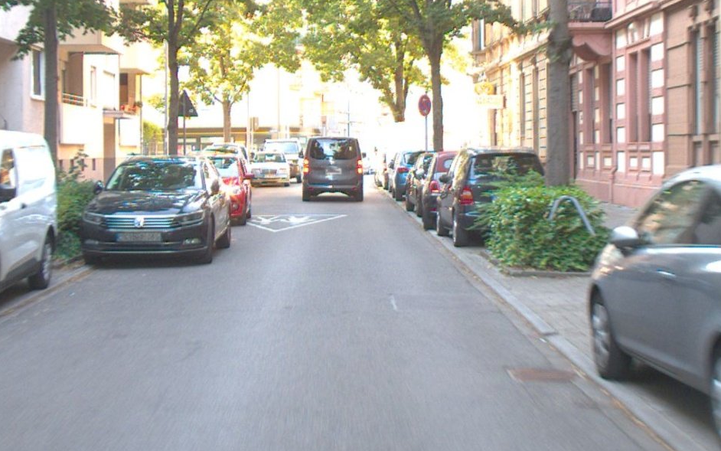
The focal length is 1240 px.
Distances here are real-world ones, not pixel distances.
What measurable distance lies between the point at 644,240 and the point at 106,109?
37751 millimetres

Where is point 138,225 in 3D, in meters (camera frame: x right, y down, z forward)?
(-3.02, -0.01, 16.88)

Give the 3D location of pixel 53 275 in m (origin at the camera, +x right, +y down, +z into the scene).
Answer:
(-3.67, 0.56, 14.83)

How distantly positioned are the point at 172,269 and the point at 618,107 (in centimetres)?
1481

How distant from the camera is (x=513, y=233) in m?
16.8

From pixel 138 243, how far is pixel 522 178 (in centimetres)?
567

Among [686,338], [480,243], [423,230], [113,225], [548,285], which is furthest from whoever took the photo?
[423,230]

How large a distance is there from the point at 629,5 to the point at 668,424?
21.6 meters

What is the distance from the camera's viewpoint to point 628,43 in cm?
2779

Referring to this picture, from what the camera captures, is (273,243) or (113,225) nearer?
(113,225)

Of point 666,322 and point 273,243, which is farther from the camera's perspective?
point 273,243

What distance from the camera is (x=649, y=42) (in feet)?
85.6

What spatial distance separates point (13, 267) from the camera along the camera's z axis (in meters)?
12.8

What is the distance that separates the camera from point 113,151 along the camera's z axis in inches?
1828

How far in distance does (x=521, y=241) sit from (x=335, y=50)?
37.5 metres

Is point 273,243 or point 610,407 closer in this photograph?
point 610,407

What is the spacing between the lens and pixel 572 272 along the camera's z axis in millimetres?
15444

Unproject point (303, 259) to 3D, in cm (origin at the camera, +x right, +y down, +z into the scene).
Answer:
(-86, 48, 1854)

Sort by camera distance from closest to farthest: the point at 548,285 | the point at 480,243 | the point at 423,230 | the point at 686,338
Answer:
the point at 686,338
the point at 548,285
the point at 480,243
the point at 423,230

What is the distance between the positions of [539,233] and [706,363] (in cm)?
892

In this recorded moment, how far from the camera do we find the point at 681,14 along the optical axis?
24.0 m

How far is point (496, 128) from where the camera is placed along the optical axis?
52.1m

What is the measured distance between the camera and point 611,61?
97.8 feet
